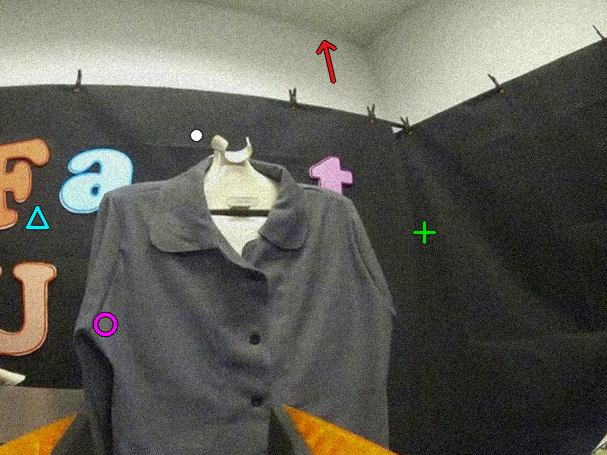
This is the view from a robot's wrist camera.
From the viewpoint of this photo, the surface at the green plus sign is 150.0 centimetres away.
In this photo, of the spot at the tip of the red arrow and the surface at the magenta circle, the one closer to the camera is the surface at the magenta circle.
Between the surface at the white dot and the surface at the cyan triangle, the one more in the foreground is the surface at the cyan triangle.
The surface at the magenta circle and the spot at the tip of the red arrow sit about 290.3 centimetres from each other.
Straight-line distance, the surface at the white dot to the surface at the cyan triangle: 60.6 centimetres.
